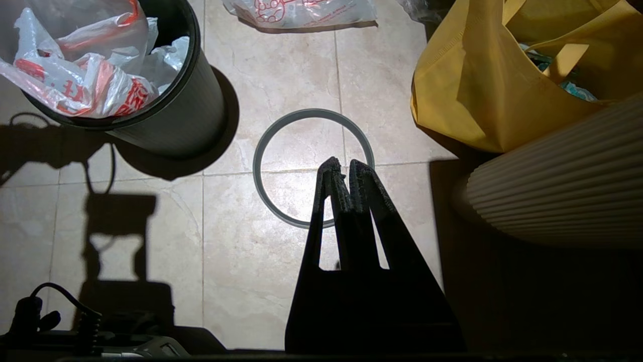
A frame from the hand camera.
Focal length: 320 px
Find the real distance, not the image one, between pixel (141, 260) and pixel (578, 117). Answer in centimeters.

76.6 centimeters

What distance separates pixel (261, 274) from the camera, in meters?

0.649 meters

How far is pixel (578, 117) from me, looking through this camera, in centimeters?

39.6 centimeters

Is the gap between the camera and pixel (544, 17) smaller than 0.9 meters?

Yes

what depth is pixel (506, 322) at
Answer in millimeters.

638 millimeters

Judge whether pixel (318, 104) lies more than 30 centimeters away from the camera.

Yes

